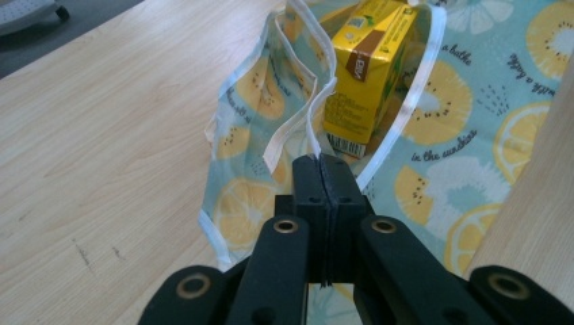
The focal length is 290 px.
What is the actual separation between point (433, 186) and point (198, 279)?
0.139 metres

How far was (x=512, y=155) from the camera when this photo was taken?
0.149 metres

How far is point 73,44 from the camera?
385mm

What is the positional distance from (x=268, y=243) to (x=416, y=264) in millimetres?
31

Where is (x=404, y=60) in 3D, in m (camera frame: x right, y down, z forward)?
(0.081, -0.071, 0.203)

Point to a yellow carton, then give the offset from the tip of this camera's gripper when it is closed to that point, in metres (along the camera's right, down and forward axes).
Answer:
(368, 64), offset (0.041, -0.068, 0.067)

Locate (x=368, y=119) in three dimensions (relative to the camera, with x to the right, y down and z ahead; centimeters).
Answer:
(6.0, -3.2, 21.7)

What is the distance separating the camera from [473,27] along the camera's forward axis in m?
0.156

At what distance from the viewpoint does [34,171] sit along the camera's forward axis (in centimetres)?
28.0

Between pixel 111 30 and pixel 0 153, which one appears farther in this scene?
pixel 111 30

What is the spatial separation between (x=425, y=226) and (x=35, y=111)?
401 millimetres

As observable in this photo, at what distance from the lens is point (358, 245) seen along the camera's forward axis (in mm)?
75

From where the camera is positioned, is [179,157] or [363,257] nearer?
[363,257]

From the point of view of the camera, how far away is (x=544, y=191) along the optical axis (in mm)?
234

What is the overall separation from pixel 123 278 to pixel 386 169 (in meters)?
0.207

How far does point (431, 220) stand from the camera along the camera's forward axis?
0.160m

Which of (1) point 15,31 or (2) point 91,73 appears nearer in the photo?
(2) point 91,73

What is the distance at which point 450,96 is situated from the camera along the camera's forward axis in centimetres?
15.9
